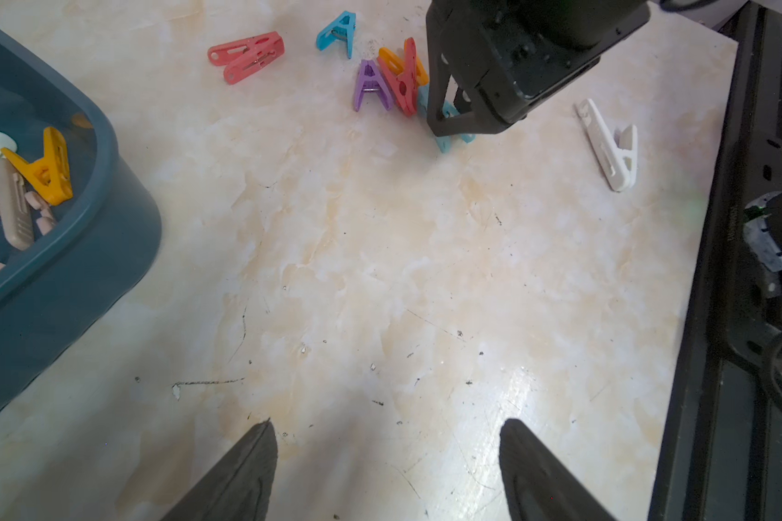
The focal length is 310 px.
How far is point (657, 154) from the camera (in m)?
0.258
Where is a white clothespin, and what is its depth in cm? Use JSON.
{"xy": [618, 156], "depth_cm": 23.2}
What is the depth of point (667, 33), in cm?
32.4
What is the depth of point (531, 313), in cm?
19.5
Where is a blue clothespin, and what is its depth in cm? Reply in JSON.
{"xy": [341, 29], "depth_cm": 26.3}
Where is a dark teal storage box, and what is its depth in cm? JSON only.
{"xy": [21, 312], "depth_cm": 12.1}
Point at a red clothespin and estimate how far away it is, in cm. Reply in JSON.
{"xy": [246, 54], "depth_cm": 23.5}
